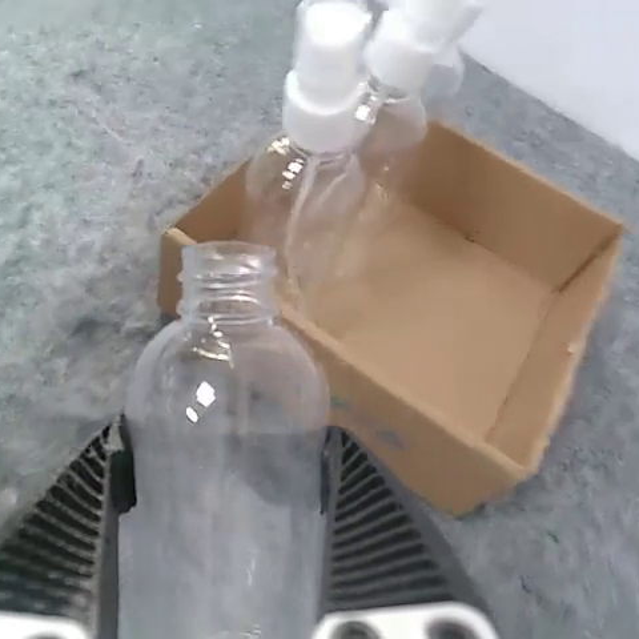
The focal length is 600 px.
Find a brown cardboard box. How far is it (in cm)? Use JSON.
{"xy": [447, 352], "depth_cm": 27.5}
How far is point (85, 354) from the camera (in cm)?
25.4
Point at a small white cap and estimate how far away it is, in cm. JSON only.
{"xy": [397, 60], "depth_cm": 20.2}
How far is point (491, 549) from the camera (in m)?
0.235
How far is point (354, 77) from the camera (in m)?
0.173
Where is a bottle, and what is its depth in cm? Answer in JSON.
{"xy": [226, 409], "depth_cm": 11.9}
